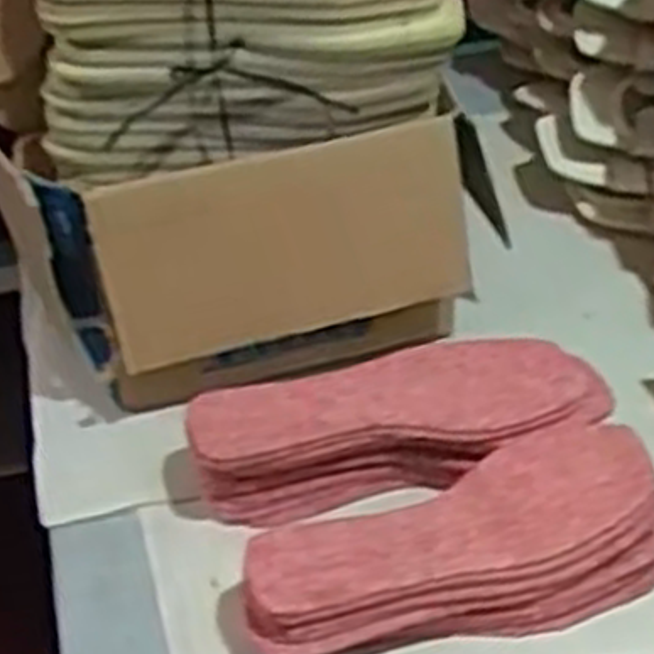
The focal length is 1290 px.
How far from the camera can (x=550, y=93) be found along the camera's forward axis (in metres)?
1.152

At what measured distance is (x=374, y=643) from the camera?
0.701m

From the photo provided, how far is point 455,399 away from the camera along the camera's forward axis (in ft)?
2.567

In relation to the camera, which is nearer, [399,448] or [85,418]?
[399,448]

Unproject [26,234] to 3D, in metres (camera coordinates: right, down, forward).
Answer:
(-0.179, -0.055, 0.794)

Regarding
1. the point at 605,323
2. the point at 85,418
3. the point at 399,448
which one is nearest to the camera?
the point at 399,448

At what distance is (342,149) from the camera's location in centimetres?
79.8

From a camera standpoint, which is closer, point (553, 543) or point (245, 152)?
point (553, 543)

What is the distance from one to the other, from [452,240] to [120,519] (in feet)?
0.954

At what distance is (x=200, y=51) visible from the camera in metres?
0.752

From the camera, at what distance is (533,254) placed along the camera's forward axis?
3.320ft

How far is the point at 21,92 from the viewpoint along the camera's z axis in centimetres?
79.2

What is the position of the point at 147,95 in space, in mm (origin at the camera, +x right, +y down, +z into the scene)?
(-103, -133, 762)

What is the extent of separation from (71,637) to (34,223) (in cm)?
24.1

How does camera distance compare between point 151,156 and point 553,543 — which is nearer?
point 553,543

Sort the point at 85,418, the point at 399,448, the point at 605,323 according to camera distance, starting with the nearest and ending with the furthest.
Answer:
the point at 399,448 → the point at 85,418 → the point at 605,323

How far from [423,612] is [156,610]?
0.151 m

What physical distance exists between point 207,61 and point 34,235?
148 millimetres

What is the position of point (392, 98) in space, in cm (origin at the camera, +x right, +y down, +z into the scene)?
(4.0, -13.8, 78.6)

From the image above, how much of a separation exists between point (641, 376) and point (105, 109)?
1.320 ft

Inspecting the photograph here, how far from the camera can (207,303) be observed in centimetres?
94.8

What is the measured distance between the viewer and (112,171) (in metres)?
0.785

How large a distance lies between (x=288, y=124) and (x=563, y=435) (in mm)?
249
